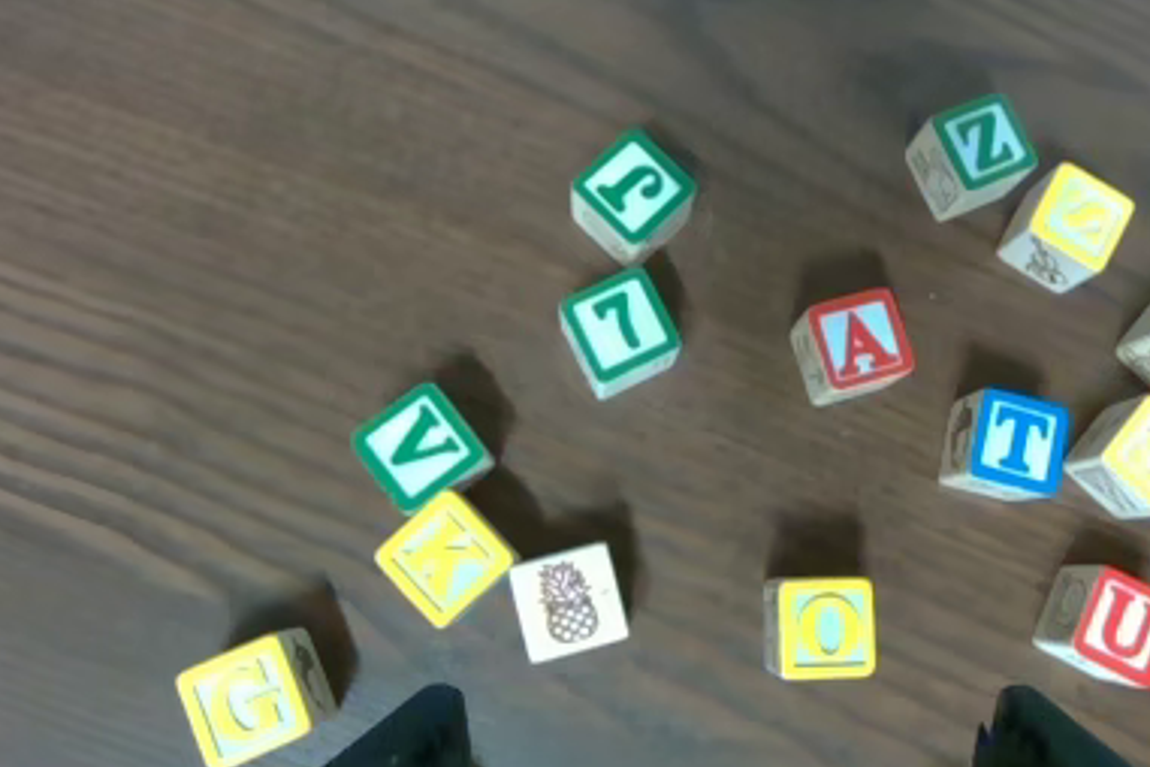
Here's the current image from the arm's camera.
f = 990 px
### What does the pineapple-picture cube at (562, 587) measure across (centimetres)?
3.0 cm

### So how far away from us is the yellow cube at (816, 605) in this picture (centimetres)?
30.3 cm

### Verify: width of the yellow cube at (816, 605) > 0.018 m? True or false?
True

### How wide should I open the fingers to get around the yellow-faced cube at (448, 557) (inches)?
1.2 in

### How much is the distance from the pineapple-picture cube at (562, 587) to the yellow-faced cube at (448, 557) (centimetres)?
3.5 cm

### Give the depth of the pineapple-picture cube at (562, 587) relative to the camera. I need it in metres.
0.294 m

